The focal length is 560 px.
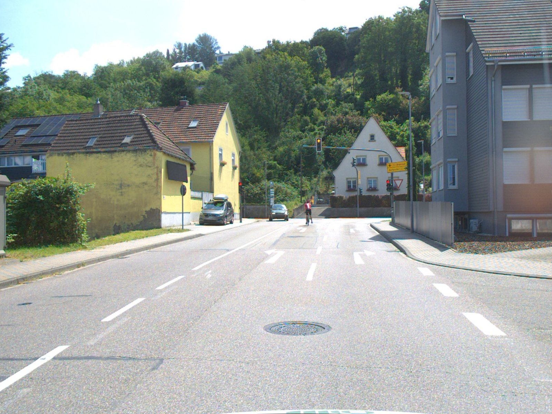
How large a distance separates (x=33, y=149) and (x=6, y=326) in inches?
1784

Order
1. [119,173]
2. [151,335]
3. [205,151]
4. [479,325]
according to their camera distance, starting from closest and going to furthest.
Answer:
[151,335] < [479,325] < [119,173] < [205,151]

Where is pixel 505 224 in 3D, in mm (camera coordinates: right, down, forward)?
(10086, 718, 24059)

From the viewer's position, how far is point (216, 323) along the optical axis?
7250 mm

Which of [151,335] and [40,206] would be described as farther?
[40,206]

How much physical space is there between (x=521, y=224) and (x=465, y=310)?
58.4ft

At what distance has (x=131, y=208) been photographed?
34.5m

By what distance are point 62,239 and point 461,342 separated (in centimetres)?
1578

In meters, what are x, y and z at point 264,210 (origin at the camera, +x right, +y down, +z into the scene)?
(-1.37, 0.40, 66.20)

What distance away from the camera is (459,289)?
33.1ft

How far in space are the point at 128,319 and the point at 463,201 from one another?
23.9m

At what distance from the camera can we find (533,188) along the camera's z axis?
23.9 metres

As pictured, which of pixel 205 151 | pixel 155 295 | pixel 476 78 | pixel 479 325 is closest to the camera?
pixel 479 325

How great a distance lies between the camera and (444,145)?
2867 centimetres

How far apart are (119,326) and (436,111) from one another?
25711 mm

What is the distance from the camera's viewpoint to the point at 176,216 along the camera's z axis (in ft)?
119

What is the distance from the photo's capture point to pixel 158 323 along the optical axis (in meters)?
7.44

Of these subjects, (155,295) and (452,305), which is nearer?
(452,305)

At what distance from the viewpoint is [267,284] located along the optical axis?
1079cm

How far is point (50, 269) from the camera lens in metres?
13.5

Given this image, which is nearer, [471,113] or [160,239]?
[160,239]

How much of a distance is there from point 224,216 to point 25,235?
20218 mm

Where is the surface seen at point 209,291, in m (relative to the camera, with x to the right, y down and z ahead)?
(-1.19, 1.45, 10.07)
